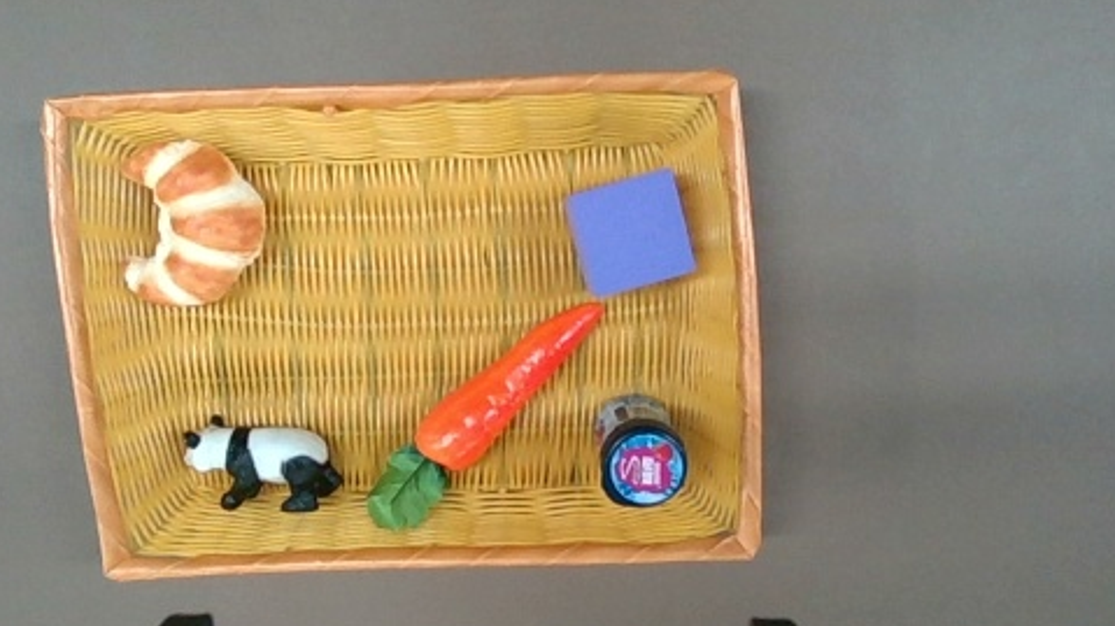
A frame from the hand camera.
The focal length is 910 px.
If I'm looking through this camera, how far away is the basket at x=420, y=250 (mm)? Somewhere near 573 millimetres.
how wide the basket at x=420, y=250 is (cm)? 27.6 centimetres, roughly.
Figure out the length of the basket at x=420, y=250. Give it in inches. Around 15.6 inches, longest side.
